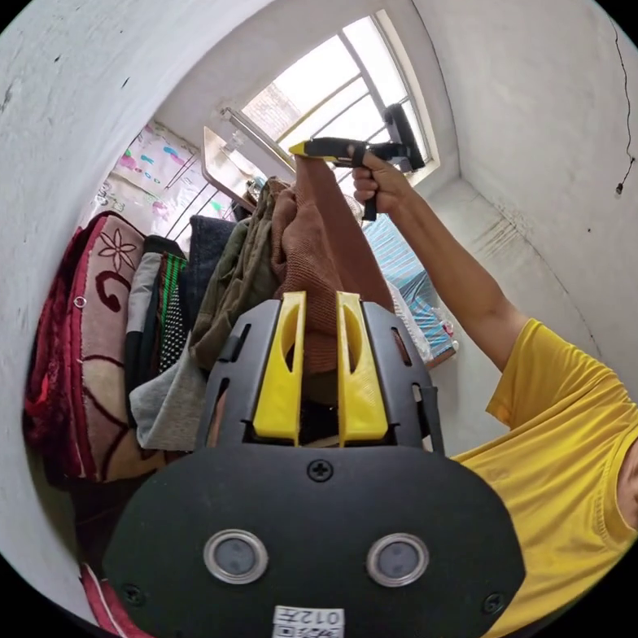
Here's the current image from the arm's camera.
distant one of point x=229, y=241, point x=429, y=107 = Point x=429, y=107
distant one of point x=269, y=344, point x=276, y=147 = Point x=276, y=147
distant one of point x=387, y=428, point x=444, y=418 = Point x=444, y=418
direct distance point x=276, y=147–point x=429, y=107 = 187 centimeters
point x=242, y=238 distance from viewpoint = 30 centimeters
